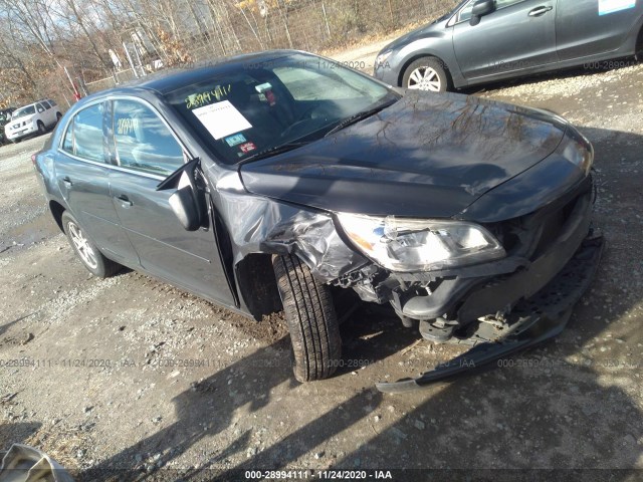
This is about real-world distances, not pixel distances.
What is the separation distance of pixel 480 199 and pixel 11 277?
5.50m

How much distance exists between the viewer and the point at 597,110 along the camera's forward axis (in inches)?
204

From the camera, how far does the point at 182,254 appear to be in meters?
3.06

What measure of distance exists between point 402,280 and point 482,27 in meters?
5.31

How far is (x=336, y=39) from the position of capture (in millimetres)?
16500

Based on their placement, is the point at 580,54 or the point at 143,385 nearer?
the point at 143,385

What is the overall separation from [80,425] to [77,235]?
226 centimetres

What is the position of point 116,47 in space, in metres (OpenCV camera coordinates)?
(-12.20, -11.48, 28.42)

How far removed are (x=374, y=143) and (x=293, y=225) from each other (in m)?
0.71

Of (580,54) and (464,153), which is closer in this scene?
(464,153)

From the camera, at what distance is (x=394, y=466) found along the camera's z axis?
218 centimetres

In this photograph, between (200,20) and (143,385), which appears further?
(200,20)

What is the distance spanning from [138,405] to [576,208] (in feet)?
9.12

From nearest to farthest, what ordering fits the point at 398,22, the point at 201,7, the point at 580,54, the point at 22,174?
1. the point at 580,54
2. the point at 22,174
3. the point at 398,22
4. the point at 201,7

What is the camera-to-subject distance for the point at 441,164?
2.30m

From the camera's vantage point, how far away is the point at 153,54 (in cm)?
2414

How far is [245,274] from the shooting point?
2.69 m

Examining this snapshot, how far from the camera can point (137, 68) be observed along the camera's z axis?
22484mm

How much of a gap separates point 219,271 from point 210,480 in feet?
3.62

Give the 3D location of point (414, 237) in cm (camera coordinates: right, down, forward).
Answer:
(40, -2, 207)

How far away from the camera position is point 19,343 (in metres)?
4.10

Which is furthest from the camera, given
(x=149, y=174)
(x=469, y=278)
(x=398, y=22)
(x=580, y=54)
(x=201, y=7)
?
(x=201, y=7)

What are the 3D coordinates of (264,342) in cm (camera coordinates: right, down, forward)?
(-38, 68, 321)
